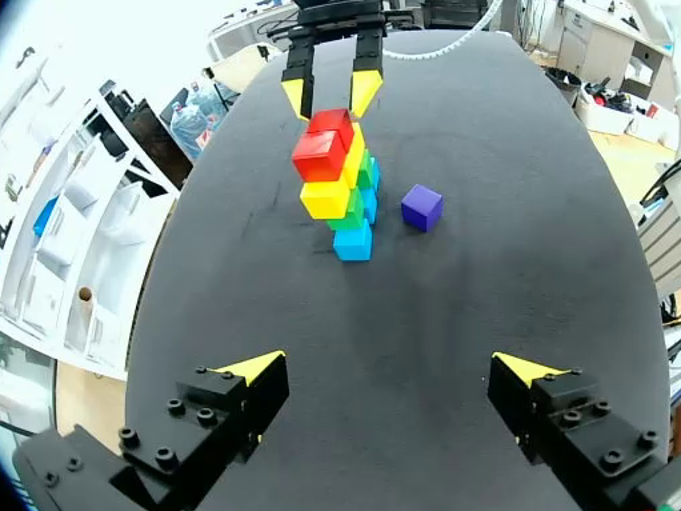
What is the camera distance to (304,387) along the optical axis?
0.778 ft

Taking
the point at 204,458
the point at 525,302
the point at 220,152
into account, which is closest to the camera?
the point at 204,458

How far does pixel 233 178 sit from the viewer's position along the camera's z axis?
1.340 feet

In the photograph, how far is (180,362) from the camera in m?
0.284

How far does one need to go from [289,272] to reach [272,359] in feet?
0.663

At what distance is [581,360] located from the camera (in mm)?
170

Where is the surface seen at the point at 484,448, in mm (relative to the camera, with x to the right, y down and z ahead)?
(110, 162, 168)

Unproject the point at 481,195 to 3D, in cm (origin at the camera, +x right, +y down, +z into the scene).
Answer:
(15.5, -6.8, 27.8)

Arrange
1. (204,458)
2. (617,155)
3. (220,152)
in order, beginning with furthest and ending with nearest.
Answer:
1. (617,155)
2. (220,152)
3. (204,458)

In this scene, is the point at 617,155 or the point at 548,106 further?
the point at 617,155

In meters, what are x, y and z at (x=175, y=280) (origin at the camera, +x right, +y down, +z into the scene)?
(-0.234, 0.035, 0.345)

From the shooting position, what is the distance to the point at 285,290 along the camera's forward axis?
290mm

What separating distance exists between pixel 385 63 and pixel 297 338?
1.771 ft

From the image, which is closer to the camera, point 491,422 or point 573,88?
point 491,422

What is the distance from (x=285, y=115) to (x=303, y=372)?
1.389 ft

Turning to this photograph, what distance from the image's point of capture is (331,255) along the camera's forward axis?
29.4 cm

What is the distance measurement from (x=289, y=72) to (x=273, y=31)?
0.058 meters

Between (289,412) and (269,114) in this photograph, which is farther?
(269,114)

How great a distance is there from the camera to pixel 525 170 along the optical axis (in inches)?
10.94

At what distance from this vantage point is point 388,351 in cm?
23.3

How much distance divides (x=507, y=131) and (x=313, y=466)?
46.2 cm

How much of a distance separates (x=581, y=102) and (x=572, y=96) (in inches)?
3.51

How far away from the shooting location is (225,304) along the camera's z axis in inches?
11.92
